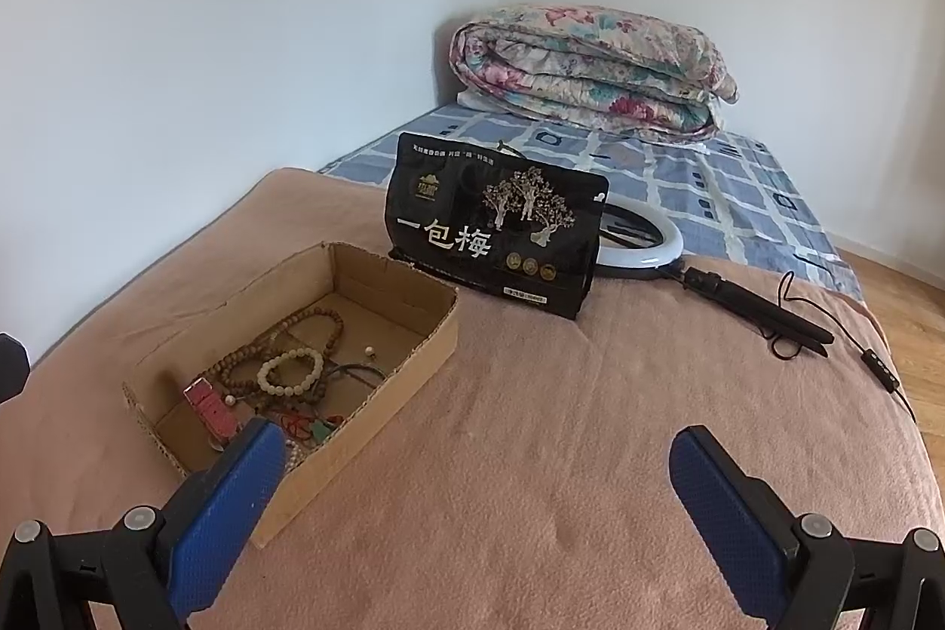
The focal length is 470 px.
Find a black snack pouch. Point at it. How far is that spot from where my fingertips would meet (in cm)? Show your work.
Where the fingertips would meet: at (477, 415), depth ≈ 12.9 cm
Black snack pouch: at (501, 223), depth ≈ 47.8 cm
Ahead = object depth - fingertip depth = 47.8 - 12.9 = 34.9 cm
Right of the fingertips ≈ 2.7 cm
Down from the fingertips ≈ -10.2 cm
Distance = √(ahead² + right² + down²) = √(34.9² + 2.7² + (-10.2)²) = 36.5 cm
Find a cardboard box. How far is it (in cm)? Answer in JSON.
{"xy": [396, 308], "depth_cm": 44.6}
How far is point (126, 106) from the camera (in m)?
0.41
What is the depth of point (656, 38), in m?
0.94
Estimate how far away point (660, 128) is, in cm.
107.9
